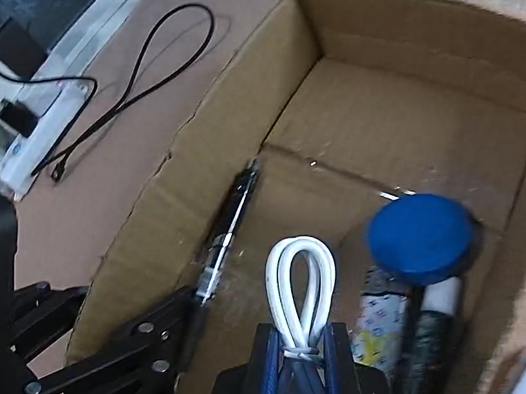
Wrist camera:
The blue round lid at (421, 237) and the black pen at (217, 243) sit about 4.4 inches from each other.
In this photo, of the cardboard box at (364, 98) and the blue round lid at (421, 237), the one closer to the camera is the blue round lid.
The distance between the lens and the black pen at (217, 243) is 8.8 inches.
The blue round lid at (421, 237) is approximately 2.0 inches in width.
